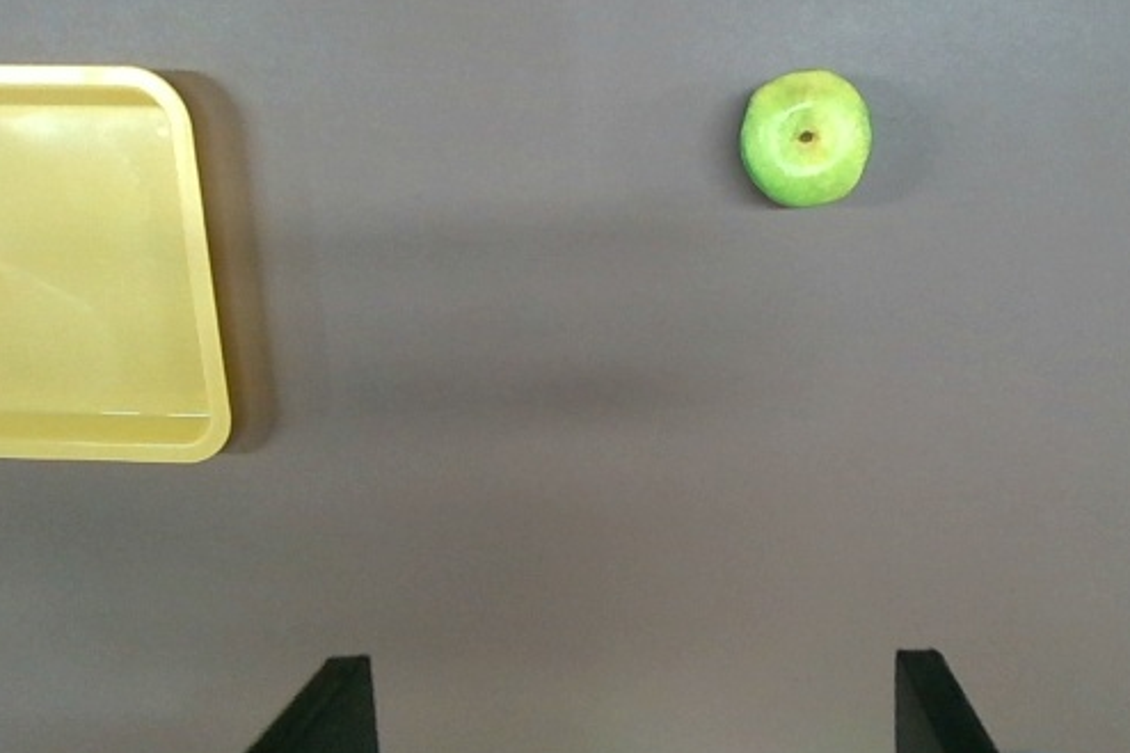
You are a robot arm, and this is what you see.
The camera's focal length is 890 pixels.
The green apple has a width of 7.1 centimeters.
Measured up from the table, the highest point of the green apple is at 7.0 centimeters.
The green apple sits 49.2 centimeters from the camera.
